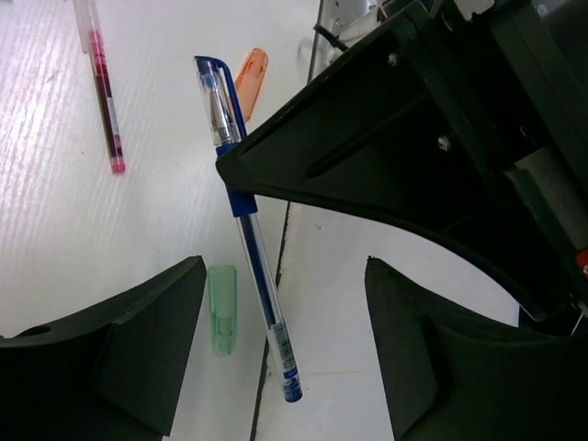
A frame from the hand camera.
Report the distance the orange cap at column 250, row 69 lies ahead of the fingertips along the gripper's heading. No need to be exact.
about 11 in
Report the distance the red pen at column 104, row 110 lies ahead of the fingertips along the gripper's heading. No need to be exact.
about 7 in
Report the distance the translucent green cap at column 221, row 310 lies ahead of the fingertips along the gripper's heading. No need to be exact.
about 3 in
From the jaws, how far left or right is the red pen at column 104, row 110? No need to be exact.
left by 6 in
Which way to the orange cap at column 250, row 69 from the tool tip, left or right?
left
Horizontal alignment with the blue pen at column 246, row 230 requires moving which way, left or right?
left
